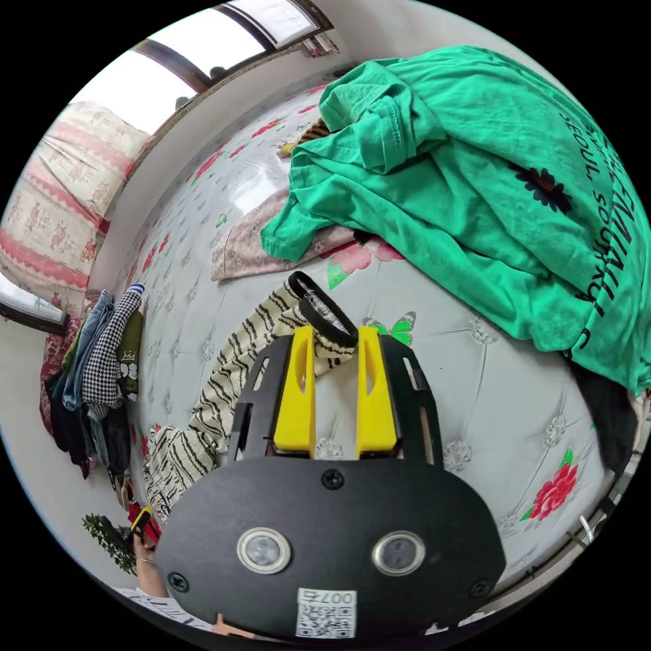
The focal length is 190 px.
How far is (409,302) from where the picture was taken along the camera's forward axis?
17.7 centimetres

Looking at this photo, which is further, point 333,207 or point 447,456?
point 333,207

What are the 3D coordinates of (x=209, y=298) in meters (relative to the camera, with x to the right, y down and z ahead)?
(-0.210, -0.057, 0.299)

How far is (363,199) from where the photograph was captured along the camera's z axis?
175 millimetres

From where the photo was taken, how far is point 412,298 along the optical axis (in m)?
0.176

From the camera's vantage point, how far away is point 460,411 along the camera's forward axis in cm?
13.7

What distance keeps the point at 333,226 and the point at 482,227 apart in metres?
0.166

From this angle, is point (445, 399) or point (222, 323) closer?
point (445, 399)

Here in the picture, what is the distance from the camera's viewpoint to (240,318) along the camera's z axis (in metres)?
0.257

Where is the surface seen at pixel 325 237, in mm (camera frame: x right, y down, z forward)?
(-2, -115, 219)

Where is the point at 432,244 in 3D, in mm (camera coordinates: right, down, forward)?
(97, -79, 148)

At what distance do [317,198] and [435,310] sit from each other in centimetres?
18.7

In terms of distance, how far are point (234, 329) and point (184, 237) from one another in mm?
429

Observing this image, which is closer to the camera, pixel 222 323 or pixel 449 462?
pixel 449 462

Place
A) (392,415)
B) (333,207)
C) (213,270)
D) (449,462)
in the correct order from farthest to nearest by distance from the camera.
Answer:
(213,270)
(333,207)
(449,462)
(392,415)

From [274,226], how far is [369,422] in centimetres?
24.8

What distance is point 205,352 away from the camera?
275 millimetres

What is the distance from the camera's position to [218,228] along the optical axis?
1.132 ft

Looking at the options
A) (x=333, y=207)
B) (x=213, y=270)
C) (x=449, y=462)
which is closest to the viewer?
(x=449, y=462)

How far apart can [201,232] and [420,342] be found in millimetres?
521

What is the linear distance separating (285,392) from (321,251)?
193mm

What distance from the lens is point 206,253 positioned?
34.0 cm

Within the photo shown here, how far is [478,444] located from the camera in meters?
0.122
